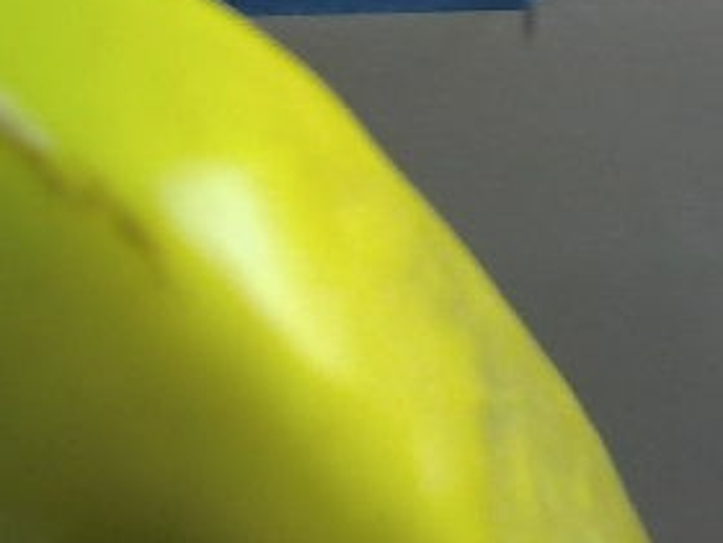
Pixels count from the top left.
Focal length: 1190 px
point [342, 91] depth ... 351 mm
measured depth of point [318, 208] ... 95 mm
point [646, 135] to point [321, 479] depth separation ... 252 mm
